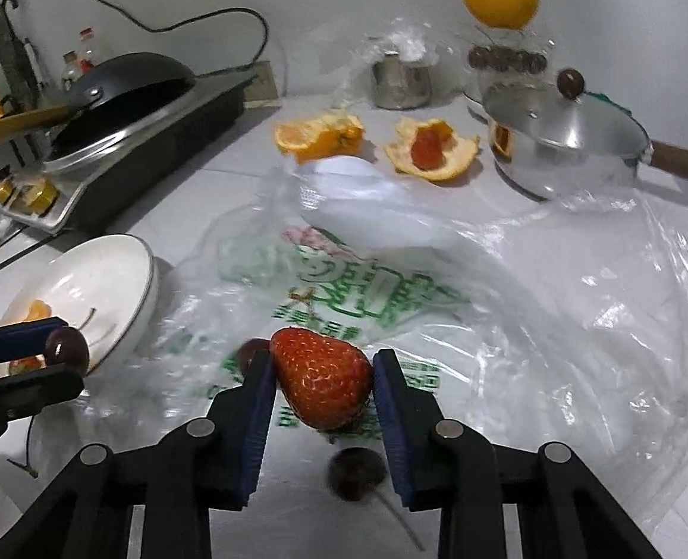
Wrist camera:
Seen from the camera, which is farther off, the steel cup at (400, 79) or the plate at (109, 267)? Probably the steel cup.
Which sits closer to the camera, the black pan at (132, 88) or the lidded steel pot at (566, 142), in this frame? the lidded steel pot
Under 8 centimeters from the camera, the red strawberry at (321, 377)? No
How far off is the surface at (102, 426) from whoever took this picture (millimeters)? 182 millimeters, roughly.
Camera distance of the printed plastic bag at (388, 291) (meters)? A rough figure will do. Estimated at 0.23 meters.
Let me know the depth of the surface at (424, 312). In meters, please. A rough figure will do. Looks like 0.22 meters.
